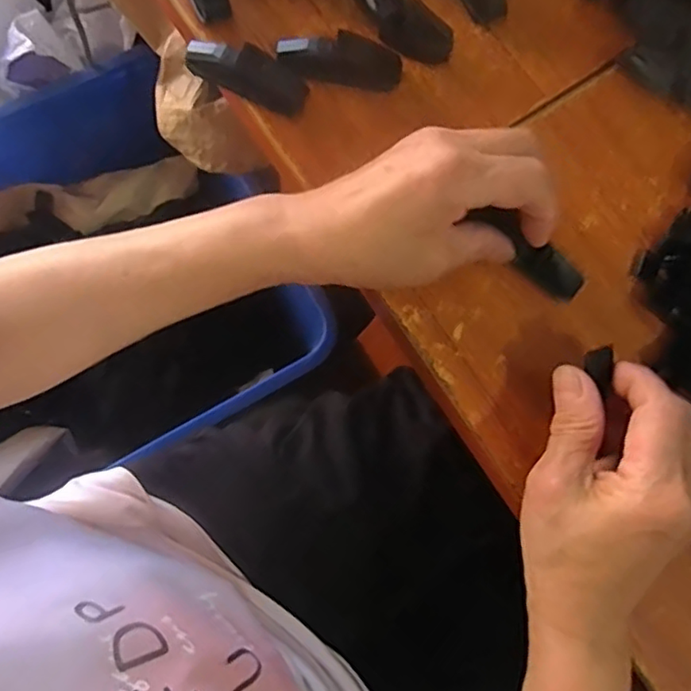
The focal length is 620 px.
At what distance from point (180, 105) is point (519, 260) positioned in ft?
1.139

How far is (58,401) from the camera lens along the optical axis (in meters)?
0.743

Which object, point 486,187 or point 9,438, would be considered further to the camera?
point 9,438

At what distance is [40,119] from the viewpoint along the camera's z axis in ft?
2.316

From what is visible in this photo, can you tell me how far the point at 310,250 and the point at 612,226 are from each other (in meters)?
0.190

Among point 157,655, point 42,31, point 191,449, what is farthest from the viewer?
point 42,31

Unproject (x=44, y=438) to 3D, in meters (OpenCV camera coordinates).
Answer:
(-0.366, 0.113, 0.742)

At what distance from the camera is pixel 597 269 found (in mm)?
369

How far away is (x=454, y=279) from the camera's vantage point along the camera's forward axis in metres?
0.359

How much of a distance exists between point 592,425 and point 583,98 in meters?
0.210

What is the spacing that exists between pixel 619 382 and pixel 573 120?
6.67 inches

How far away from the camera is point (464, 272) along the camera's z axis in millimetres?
360

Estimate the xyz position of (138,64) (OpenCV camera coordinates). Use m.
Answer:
(-0.236, -0.321, 0.686)

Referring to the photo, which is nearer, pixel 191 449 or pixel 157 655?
pixel 157 655

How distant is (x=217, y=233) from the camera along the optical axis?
0.302 m

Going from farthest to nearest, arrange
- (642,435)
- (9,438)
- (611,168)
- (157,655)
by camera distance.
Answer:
(9,438) → (611,168) → (642,435) → (157,655)

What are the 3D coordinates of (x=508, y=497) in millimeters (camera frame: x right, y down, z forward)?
(87, 81, 340)

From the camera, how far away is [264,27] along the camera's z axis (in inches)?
14.74

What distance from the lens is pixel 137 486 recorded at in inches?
15.79

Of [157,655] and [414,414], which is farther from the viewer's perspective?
[414,414]

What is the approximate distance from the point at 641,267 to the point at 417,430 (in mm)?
174

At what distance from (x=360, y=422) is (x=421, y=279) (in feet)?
0.485

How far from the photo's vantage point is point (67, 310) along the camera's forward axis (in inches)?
12.21
